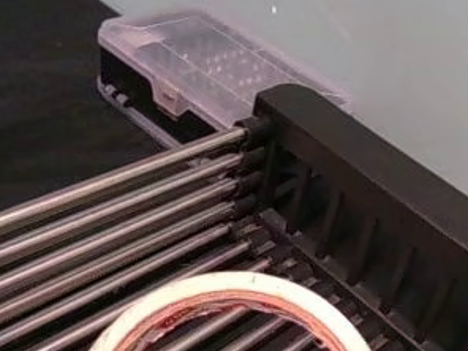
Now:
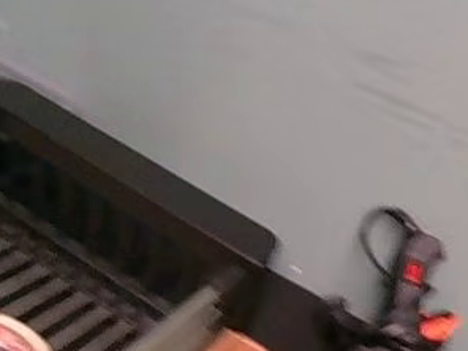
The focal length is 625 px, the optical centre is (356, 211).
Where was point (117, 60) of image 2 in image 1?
[410, 57]
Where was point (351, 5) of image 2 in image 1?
out of view
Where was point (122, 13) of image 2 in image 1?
[425, 0]
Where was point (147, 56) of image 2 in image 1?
[451, 54]
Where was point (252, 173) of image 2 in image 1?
out of view
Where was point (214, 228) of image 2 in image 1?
out of view
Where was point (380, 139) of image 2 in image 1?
out of view
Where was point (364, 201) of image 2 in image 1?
out of view
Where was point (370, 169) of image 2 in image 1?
out of view
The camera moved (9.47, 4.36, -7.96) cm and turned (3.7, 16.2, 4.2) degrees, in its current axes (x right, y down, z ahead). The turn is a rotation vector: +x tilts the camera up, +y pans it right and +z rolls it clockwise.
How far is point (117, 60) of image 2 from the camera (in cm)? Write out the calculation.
Match in image 1: (410, 57)
Lens distortion: small
Corrected for the turn = (410, 57) rotated by (-3.7, -16.2, -4.2) degrees = (222, 100)
Parallax in x = 222 - 117 = 105 px
Pixels from centre = 222 - 356 = -134 px
Depth = (focal length * move right - pixels from centre * move ahead) / parallax = (625 * 9.47 - (-134) * (-7.96)) / 105 = (5918.75 - 1066.64) / 105 = 4852.11 / 105 = 46.2 cm
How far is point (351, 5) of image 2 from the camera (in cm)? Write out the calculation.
Match in image 1: out of view, so can't triangulate
Depth ~ 37.0 cm
